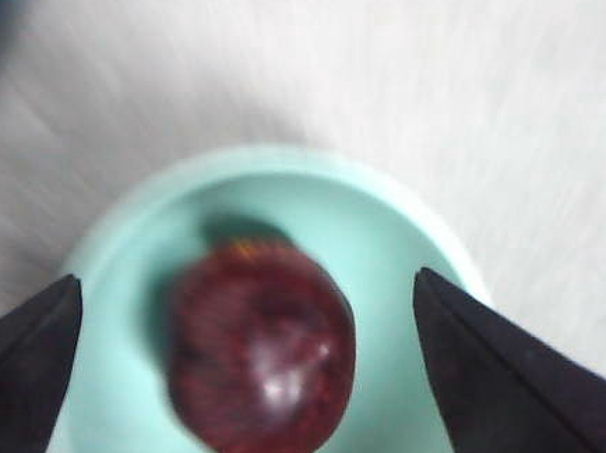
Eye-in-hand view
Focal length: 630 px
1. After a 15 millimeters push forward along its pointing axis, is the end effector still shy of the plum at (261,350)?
Yep
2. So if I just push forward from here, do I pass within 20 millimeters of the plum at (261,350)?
Nope
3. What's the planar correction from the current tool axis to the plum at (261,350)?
2 millimeters to the right, 36 millimeters down
